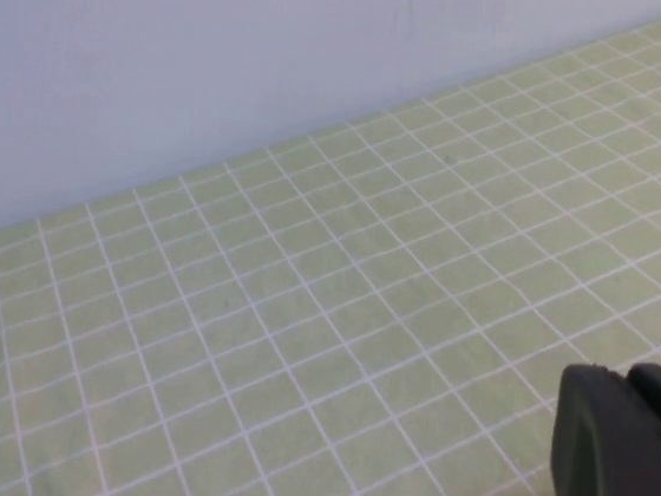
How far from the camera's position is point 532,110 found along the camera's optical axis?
0.753m

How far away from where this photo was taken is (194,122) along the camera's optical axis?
0.729 metres

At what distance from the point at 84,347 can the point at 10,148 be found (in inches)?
8.59

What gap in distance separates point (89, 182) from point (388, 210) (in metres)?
0.304

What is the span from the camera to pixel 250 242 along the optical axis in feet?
2.146

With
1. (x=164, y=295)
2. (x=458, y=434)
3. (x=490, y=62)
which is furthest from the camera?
(x=490, y=62)

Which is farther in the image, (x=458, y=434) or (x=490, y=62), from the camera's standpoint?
(x=490, y=62)

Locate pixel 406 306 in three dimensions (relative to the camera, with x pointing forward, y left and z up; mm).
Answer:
(565, -61, -47)

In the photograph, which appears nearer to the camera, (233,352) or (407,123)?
(233,352)

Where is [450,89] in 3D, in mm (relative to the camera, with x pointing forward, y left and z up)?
(818, -137, 181)

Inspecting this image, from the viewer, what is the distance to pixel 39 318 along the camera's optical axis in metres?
0.611

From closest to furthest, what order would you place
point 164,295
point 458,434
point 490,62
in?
point 458,434, point 164,295, point 490,62

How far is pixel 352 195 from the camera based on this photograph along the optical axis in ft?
2.267

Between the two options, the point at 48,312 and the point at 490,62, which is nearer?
the point at 48,312

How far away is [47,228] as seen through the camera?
71.1cm

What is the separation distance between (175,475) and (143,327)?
0.149 metres

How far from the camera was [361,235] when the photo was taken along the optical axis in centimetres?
64.2

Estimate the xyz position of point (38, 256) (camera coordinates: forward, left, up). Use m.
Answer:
(0.677, 0.274, -0.009)

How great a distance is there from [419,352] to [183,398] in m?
0.177

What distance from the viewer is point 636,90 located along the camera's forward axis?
29.66 inches

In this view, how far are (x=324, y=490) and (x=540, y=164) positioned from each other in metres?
0.379

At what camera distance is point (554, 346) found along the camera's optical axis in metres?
0.496

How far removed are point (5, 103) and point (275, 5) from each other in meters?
0.259
